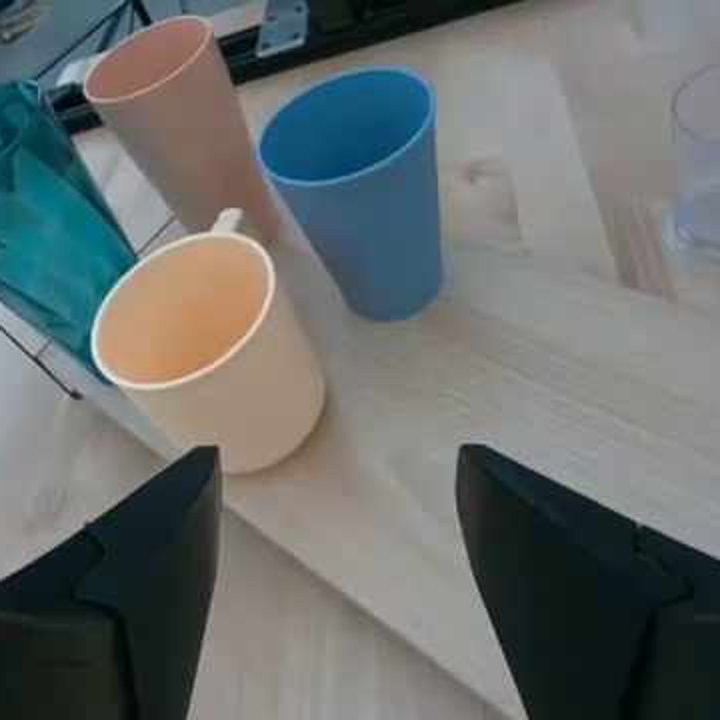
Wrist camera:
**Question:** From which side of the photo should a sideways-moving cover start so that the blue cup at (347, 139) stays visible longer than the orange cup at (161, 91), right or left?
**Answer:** left

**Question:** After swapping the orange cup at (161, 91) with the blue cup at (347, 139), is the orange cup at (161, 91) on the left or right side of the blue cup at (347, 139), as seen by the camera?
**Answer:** right

